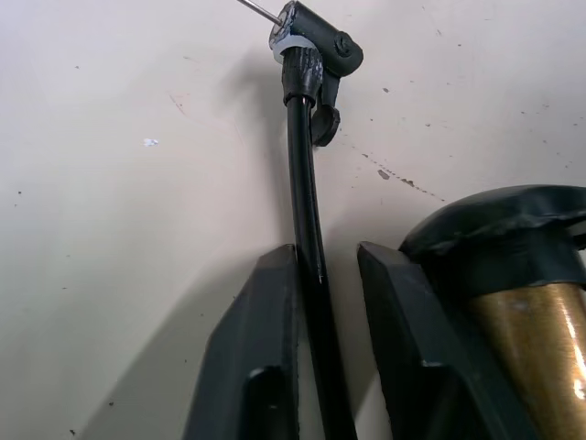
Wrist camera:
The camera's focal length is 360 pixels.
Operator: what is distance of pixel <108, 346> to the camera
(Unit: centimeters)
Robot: 8.6
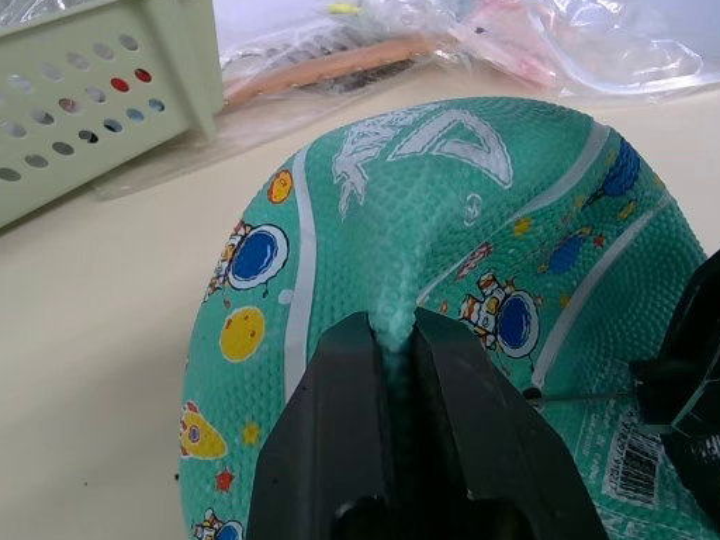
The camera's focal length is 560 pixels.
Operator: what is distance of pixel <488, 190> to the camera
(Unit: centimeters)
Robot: 11.4
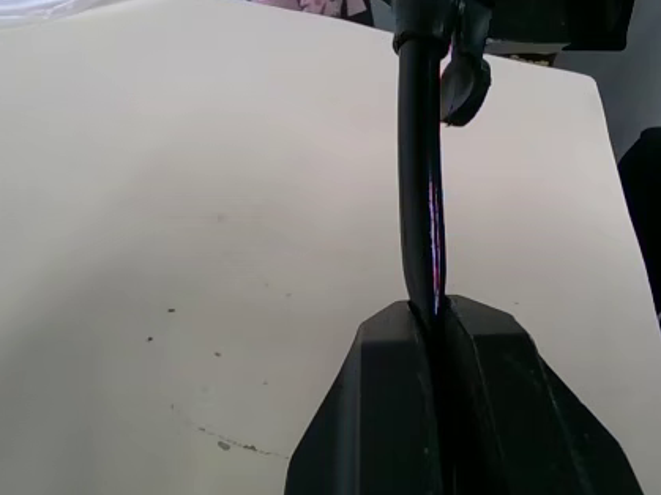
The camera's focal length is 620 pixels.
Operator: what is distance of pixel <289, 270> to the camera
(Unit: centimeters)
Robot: 25.8
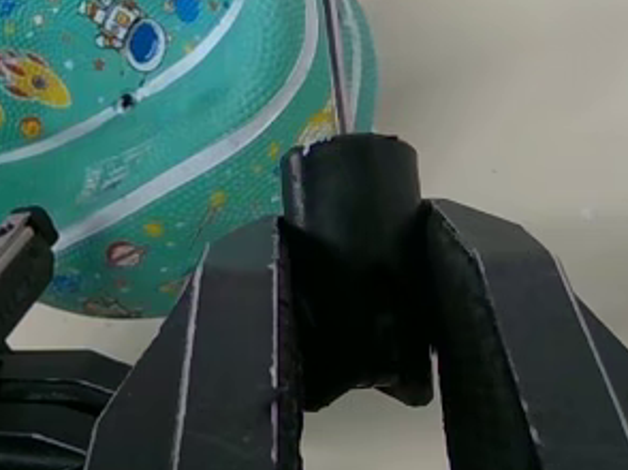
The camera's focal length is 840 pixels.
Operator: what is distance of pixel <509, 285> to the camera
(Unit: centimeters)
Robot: 7.7
